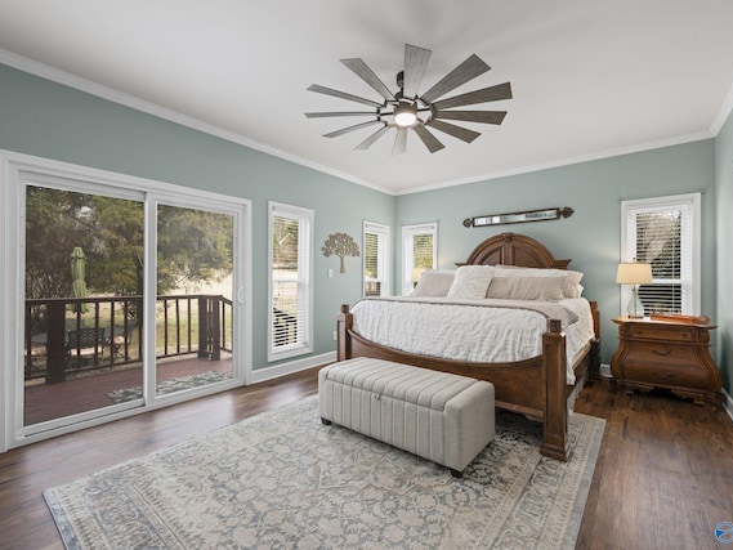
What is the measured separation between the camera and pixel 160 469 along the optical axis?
2.24 meters

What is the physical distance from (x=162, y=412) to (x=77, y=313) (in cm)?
108

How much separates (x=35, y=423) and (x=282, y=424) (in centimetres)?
180

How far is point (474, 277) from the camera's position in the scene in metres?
4.10

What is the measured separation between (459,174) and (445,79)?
3228 millimetres

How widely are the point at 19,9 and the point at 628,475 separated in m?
4.44

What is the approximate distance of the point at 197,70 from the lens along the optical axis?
8.76 feet

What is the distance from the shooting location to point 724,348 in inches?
126

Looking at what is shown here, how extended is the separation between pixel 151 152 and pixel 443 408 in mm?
3254

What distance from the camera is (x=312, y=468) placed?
220 cm

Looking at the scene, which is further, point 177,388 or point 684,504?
point 177,388

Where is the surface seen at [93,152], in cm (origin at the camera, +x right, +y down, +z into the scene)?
(-217, -98, 293)

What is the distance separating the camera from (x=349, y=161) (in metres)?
4.65

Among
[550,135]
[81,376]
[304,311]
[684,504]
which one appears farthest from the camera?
[304,311]

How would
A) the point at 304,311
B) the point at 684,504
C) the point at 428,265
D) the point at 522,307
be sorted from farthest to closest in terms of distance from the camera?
1. the point at 428,265
2. the point at 304,311
3. the point at 522,307
4. the point at 684,504

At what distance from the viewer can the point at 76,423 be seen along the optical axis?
2.89m

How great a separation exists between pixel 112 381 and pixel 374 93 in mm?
3389

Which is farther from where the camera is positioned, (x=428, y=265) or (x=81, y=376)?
(x=428, y=265)

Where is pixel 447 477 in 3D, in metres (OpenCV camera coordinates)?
(0.48, 1.18, 2.05)

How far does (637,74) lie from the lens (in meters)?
2.56

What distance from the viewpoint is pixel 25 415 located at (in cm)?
272

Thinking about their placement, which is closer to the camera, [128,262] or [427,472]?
[427,472]

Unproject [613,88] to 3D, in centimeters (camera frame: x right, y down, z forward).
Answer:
(199, -150, 276)
